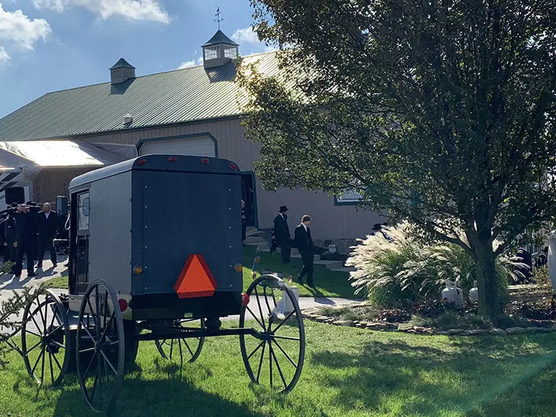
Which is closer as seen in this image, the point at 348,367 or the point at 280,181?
the point at 348,367

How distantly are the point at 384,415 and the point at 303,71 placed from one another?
673cm

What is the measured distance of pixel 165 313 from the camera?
743cm

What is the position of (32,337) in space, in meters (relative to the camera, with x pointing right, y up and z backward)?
(-3.52, -1.86, -11.36)

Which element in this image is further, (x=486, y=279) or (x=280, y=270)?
(x=280, y=270)

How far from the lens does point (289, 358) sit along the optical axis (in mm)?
7897

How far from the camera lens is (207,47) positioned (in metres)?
31.8

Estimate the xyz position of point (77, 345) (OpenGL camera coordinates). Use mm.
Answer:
(-1864, -1280, -7386)

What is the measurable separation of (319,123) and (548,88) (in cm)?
327

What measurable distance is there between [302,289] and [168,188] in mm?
9986

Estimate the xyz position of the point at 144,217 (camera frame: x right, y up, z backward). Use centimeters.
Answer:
(-122, -9, -727)

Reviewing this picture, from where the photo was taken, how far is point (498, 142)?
34.6ft

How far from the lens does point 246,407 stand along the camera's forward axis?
23.6ft

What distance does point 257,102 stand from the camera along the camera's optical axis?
40.7ft

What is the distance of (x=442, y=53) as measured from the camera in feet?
35.8

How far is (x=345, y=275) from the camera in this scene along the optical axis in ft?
64.3

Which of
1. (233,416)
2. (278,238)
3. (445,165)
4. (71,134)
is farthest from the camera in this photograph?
(71,134)

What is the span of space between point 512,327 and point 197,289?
5429mm

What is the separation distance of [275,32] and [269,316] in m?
5.42

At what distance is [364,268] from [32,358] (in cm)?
658

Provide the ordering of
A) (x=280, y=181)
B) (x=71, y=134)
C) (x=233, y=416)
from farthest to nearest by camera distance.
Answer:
(x=71, y=134) → (x=280, y=181) → (x=233, y=416)

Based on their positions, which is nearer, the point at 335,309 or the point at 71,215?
the point at 71,215

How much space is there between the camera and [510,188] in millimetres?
11300
